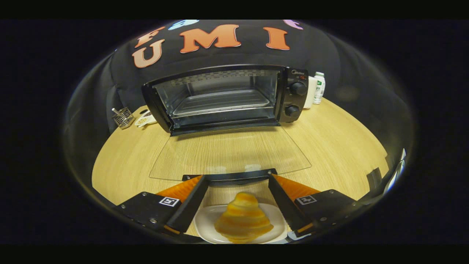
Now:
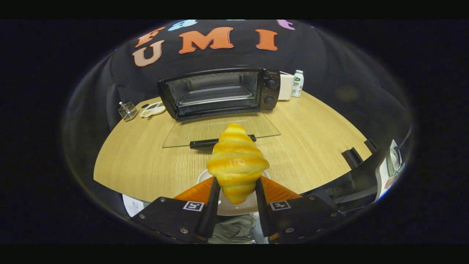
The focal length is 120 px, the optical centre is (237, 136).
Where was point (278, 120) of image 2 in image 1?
[301, 136]
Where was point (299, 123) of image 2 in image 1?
[326, 140]
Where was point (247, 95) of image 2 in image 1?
[263, 103]
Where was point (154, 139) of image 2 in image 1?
[145, 158]
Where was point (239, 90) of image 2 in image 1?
[251, 95]
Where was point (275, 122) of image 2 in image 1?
[298, 140]
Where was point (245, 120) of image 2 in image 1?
[259, 136]
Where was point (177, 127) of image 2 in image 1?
[171, 143]
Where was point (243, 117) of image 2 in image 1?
[257, 132]
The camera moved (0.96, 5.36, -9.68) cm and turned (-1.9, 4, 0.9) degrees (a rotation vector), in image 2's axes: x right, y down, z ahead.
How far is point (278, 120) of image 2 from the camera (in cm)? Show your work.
Same point in image 1: (301, 136)
Lens distortion: too large to triangulate
Depth by eye ~ 40.1 cm
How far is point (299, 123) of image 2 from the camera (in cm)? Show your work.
Same point in image 1: (326, 140)
Lens distortion: too large to triangulate
Depth by eye ~ 38.6 cm
